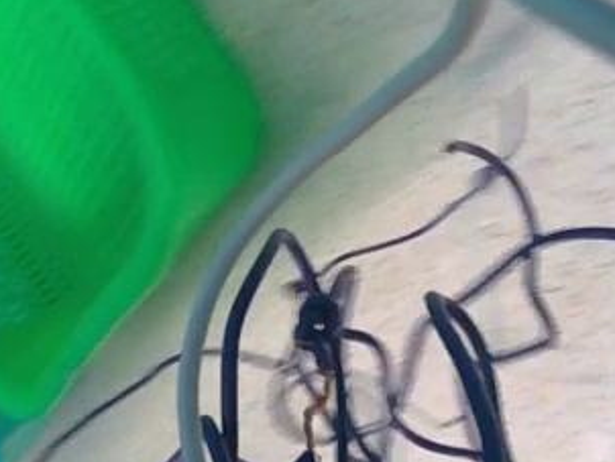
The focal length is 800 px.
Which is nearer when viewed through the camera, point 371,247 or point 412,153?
point 412,153

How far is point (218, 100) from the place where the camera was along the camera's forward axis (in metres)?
0.346

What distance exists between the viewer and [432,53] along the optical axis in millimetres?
314

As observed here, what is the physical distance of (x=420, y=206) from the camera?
0.340m

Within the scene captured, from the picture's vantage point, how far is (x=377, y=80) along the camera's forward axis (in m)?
0.336

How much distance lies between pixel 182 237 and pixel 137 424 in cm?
26.1

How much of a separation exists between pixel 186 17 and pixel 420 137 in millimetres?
119

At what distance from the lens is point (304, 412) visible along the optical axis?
409 millimetres

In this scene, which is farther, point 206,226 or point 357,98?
point 206,226

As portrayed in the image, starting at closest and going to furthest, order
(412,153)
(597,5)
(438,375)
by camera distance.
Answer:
(597,5) → (412,153) → (438,375)

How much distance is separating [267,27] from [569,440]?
0.707 feet

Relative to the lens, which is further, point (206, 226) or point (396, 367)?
point (206, 226)

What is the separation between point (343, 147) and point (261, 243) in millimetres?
78

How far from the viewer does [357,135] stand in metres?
0.341

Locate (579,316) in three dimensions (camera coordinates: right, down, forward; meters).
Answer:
(0.101, 0.033, 0.310)

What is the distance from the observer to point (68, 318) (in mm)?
479

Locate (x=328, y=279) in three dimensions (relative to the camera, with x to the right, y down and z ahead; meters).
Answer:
(0.010, 0.024, 0.383)

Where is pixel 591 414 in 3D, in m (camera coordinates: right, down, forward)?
(0.109, 0.071, 0.317)

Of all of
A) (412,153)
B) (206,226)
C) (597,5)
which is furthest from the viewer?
(206,226)

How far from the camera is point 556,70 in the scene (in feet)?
0.955

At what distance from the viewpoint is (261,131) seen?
380mm

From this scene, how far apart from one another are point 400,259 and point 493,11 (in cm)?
10.7

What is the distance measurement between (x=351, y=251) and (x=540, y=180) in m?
0.095
